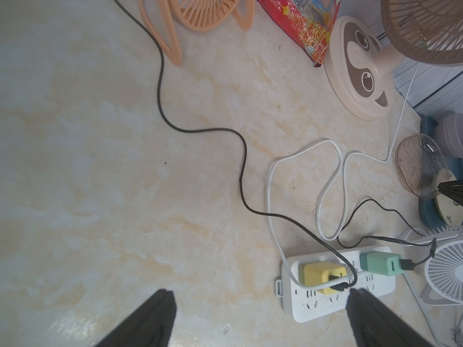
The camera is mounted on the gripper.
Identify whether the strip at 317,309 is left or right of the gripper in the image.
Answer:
right
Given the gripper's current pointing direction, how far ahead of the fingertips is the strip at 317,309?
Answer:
roughly 0.093m
